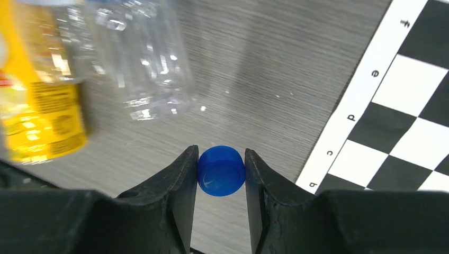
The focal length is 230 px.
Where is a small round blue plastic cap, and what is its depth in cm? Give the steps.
Position in the image: (220, 163)
Endpoints: (221, 145), (221, 196)
Size in pixels = 196 - 145 = 51 px
True size ≈ 3.0 cm
Distance from the camera = focal length × true size / size in pixels = 230 × 3.0 / 51 = 13.5 cm
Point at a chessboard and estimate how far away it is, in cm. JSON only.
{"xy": [380, 150], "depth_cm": 19.3}
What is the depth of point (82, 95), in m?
0.250
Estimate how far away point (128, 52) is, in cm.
15.9
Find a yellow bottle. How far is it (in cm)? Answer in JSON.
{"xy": [39, 104], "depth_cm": 20.3}
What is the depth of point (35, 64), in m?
0.196
